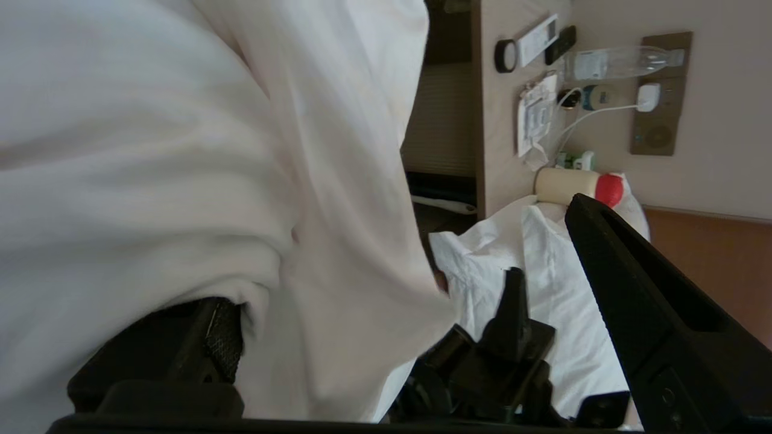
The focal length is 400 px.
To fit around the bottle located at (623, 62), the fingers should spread 6.8 cm.
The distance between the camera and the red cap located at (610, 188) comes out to 85.6 cm.
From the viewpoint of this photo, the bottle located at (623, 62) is 87.8 cm away.
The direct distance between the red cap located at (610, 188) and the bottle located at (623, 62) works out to 29.1 cm.
